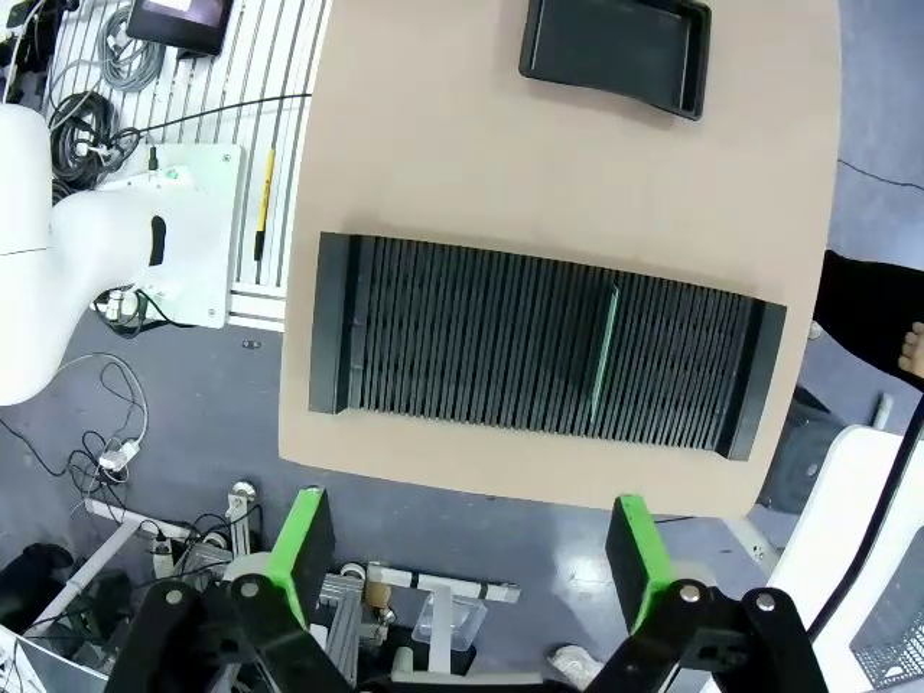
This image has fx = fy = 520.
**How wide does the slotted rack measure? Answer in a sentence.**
For the slotted rack, the width is 175 millimetres.

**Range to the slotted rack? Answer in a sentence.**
In this image, the depth of the slotted rack is roughly 511 millimetres.

